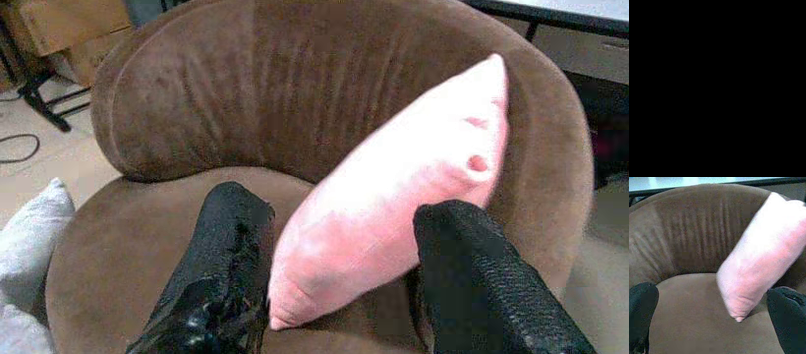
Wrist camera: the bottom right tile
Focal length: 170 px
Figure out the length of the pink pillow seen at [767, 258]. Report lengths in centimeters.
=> Looks like 37.9 centimeters.
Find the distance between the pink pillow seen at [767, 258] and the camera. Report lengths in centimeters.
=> The camera is 48.4 centimeters from the pink pillow seen at [767, 258].
